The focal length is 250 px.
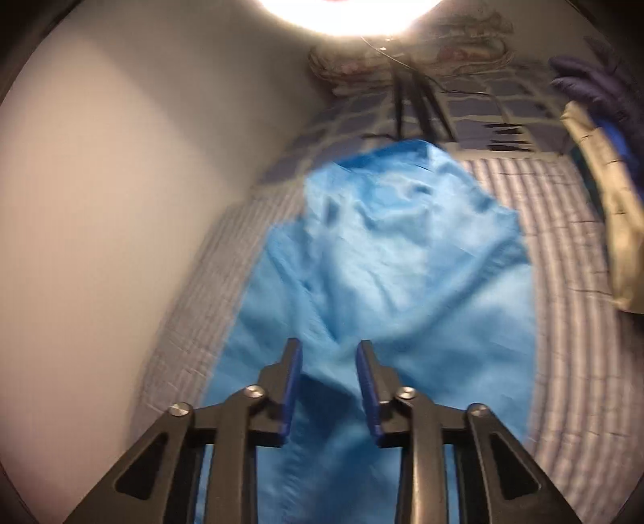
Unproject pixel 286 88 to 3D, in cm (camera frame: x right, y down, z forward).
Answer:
(-10.8, -64.9, 66.3)

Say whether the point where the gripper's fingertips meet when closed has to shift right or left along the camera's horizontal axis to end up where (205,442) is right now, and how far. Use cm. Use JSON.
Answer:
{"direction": "left", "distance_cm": 4.0}

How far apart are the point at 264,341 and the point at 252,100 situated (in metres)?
0.680

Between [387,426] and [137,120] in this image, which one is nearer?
[387,426]

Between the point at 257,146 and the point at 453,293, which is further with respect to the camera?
the point at 257,146

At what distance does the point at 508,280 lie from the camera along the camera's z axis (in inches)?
7.20

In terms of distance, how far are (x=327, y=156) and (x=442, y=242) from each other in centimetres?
36.3

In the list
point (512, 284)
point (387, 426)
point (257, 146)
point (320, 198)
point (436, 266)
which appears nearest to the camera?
point (387, 426)

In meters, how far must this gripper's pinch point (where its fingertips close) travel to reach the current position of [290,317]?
0.143

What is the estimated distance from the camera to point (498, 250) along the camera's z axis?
0.658 ft

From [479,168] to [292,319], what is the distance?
1.060 ft

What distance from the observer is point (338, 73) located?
707mm

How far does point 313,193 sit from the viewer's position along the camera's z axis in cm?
35.7

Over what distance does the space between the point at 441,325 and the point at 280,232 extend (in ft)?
0.821

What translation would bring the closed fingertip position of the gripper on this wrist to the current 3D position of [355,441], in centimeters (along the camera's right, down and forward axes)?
(3.0, 9.6, 4.1)

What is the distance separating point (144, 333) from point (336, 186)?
18.97 inches

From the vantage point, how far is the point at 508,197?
224 millimetres

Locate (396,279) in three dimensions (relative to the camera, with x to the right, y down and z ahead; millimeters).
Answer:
(80, 0, 245)

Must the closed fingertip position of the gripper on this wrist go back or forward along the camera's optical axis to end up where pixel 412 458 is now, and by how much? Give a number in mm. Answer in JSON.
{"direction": "back", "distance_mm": 80}

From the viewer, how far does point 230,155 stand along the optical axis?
560mm

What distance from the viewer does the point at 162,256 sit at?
45.8 cm

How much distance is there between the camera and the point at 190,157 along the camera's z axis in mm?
476

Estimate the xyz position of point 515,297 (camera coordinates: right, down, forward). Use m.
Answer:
(0.178, 0.017, 0.172)

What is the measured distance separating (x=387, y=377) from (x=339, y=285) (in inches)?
7.16

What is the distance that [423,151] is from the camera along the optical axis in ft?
0.962

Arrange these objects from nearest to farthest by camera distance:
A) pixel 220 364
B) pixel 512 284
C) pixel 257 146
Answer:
pixel 512 284 < pixel 220 364 < pixel 257 146
